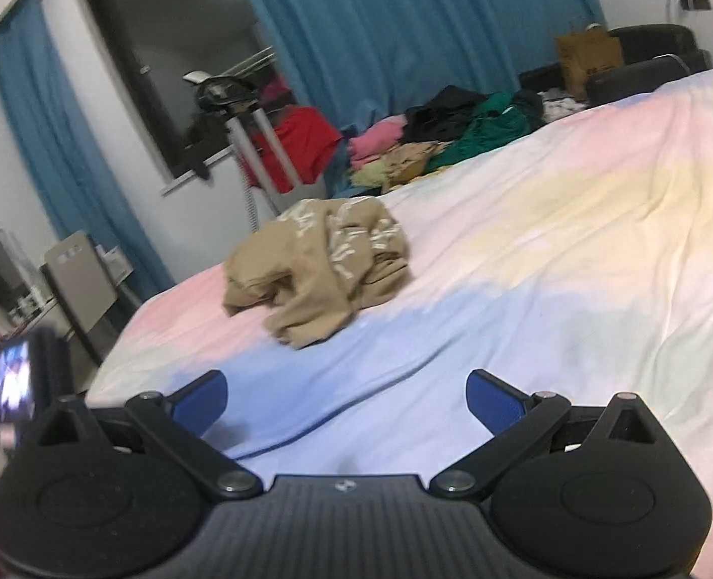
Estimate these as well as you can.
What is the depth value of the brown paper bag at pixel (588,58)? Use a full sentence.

From the viewpoint of this photo, the brown paper bag at pixel (588,58) is 1.082 metres away.

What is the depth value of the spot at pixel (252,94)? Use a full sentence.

From the viewpoint of this photo, the spot at pixel (252,94) is 1.164 metres away.

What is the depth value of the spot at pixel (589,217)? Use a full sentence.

From the viewpoint of this photo, the spot at pixel (589,217) is 0.357 metres away.

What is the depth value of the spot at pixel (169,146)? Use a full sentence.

From the viewpoint of this photo, the spot at pixel (169,146) is 1.670 metres away.

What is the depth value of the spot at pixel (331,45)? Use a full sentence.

From the viewpoint of this photo, the spot at pixel (331,45) is 1.327 metres away.

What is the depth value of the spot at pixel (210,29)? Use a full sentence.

From the viewpoint of this photo, the spot at pixel (210,29) is 1.417 metres away.

